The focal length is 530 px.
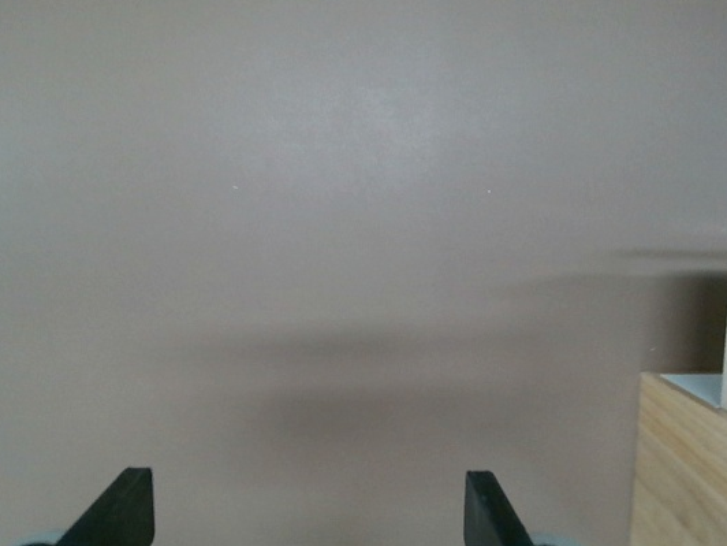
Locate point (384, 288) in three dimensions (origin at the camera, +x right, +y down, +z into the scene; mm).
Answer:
(23, 17, 599)

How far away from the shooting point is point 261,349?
24.04 inches

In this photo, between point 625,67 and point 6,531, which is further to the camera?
point 6,531

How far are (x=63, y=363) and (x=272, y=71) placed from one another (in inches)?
16.51

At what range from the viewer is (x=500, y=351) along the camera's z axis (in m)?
0.606

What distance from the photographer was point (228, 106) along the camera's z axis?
0.576m

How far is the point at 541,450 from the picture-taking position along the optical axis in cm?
62.0

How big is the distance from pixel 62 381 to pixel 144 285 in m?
0.160

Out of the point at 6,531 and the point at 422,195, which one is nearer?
the point at 422,195

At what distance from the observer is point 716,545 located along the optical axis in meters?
0.469

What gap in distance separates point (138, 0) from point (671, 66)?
0.570 m

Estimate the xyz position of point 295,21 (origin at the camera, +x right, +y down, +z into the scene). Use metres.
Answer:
(-0.072, -0.268, 0.563)

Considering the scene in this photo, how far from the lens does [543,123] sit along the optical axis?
0.573 m

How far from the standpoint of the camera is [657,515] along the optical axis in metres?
0.567

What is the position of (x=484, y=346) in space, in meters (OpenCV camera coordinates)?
(0.137, 0.084, 0.605)

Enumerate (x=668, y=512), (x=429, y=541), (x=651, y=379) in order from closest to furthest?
(x=668, y=512) < (x=651, y=379) < (x=429, y=541)

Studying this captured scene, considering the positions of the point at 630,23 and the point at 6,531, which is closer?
the point at 630,23

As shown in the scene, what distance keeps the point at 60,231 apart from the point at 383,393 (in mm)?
417

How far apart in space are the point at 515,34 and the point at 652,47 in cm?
14.2

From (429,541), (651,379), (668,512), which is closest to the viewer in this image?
(668,512)

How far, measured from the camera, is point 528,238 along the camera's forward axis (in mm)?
589

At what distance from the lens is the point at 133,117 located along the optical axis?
579 mm

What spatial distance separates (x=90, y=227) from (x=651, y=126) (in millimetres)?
628
